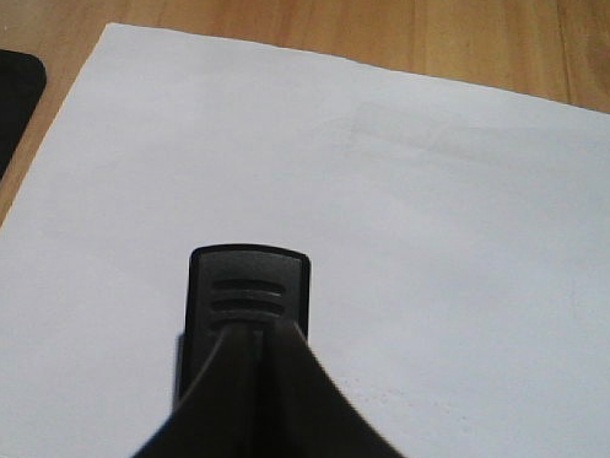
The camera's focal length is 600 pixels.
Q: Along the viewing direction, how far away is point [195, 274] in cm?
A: 16.1 cm
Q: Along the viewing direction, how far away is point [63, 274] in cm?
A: 25.3 cm
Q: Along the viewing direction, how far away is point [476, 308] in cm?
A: 25.2 cm
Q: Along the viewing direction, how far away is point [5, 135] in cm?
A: 28.2 cm
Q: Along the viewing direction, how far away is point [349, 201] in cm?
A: 27.5 cm
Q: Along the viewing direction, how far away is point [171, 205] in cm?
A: 27.2 cm
